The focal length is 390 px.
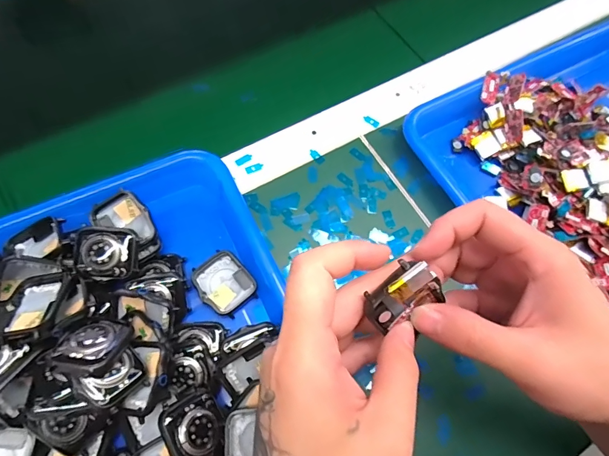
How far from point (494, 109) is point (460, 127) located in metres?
0.03

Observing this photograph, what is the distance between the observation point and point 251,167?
1.138 feet

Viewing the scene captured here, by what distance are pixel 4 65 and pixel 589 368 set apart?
3.698 ft

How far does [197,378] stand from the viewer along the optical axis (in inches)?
10.18

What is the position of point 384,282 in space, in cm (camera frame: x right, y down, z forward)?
(3.9, 2.7, 18.9)

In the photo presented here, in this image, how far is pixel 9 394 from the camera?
9.28 inches

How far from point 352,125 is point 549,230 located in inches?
7.57

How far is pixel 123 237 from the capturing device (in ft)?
0.91

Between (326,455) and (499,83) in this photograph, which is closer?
(326,455)

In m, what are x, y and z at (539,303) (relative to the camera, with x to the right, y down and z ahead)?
(0.114, 0.037, 0.189)

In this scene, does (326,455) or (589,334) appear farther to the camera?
(589,334)

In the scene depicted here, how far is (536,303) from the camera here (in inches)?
7.50

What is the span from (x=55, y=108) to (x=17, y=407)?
912 millimetres

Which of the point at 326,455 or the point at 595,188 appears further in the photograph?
the point at 595,188

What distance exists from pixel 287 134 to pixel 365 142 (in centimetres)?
7.4

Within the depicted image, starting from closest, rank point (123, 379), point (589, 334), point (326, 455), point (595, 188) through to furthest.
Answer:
1. point (326, 455)
2. point (589, 334)
3. point (123, 379)
4. point (595, 188)

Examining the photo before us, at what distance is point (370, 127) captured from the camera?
0.37 m

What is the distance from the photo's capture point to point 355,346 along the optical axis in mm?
209

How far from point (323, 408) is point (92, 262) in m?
0.20

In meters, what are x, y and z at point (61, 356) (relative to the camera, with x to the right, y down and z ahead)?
(-0.140, 0.074, 0.223)

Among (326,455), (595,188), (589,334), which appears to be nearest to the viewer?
(326,455)

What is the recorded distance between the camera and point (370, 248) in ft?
0.59

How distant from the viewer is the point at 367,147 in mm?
364
